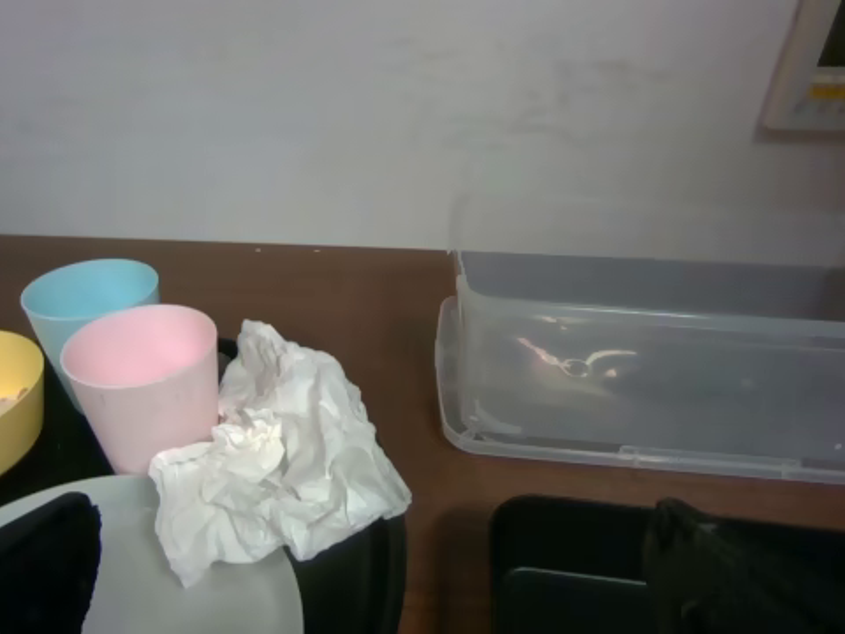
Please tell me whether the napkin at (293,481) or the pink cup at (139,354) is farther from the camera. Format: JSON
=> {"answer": "pink cup"}
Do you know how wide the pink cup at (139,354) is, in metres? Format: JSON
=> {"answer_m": 0.069}
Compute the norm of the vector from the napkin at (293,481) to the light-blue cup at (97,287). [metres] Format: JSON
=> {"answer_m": 0.204}
